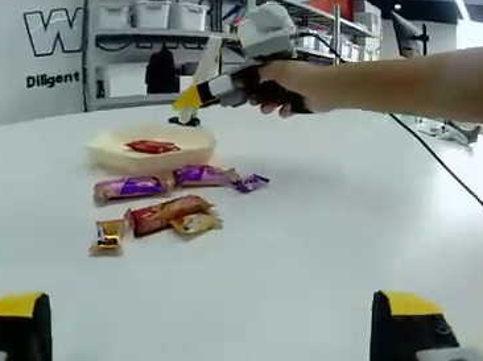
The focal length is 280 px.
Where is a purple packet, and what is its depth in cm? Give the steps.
Location: (137, 186)
Edges: (93, 193), (163, 183)
Apparent size = √((163 - 93)² + (193 - 183)²) = 71 px
Physical size ≈ 8.2 cm
Depth = focal length · physical size / apparent size = 280 · 8.2 / 71 = 32.3 cm
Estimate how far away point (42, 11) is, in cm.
206.1
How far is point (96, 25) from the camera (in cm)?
190.9
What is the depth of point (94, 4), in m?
1.80
